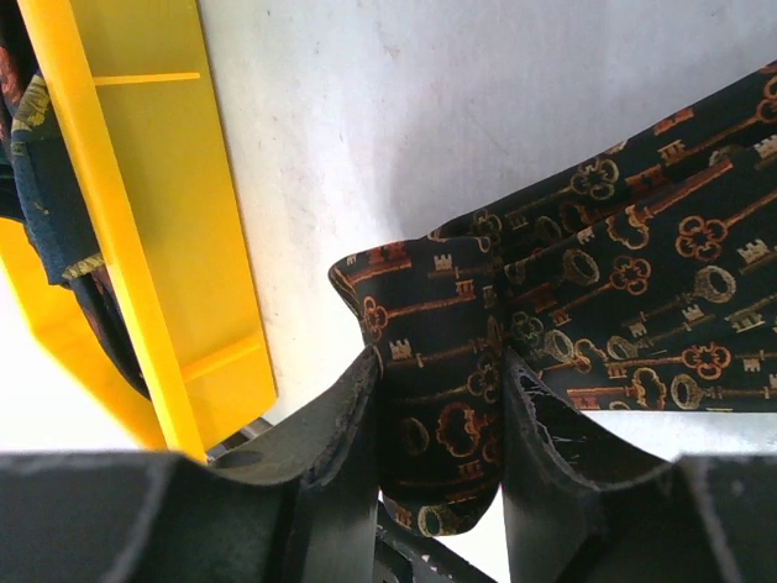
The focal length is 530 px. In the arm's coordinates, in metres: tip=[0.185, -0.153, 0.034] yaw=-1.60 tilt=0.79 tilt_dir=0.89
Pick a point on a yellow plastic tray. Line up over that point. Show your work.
Yellow plastic tray: at (120, 48)
Spot straight below the gripper: (492, 328)
Gap right in the picture ~ -0.141 m
Gap up in the picture ~ 0.080 m
Picture right, in the arm's axes = (cos(yaw), sin(yaw)) = (cos(-1.60), sin(-1.60)) = (-0.029, -1.000)
Picture up, in the arm's axes = (-sin(yaw), cos(yaw)) = (1.000, -0.029)
Move = gap right * picture right + gap up * picture up = -0.141 * (-0.029, -1.000) + 0.080 * (1.000, -0.029) = (0.084, 0.139) m
Target = tip + move = (0.185, -0.153) + (0.084, 0.139) = (0.269, -0.014) m
Length of the move = sqrt(0.084**2 + 0.139**2) = 0.162 m
Lined up to begin with (within 0.02 m)? 0.162 >= 0.02, so no
